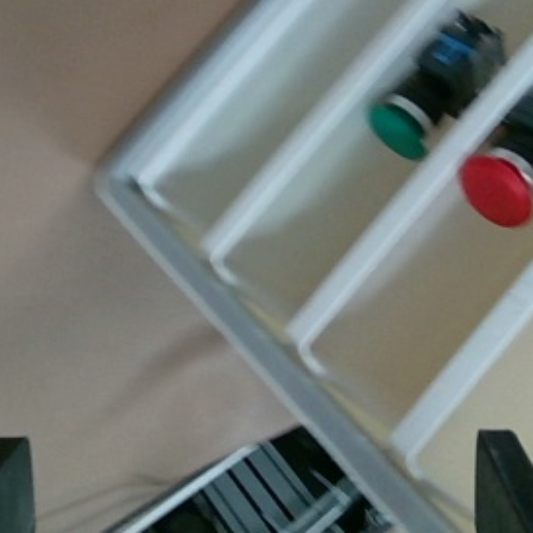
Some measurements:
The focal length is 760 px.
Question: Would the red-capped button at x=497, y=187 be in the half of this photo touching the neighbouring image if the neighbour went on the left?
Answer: no

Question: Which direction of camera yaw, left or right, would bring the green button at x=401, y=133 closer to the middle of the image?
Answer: right

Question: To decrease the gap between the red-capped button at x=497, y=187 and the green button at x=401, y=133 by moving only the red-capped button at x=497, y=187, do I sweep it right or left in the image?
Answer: left

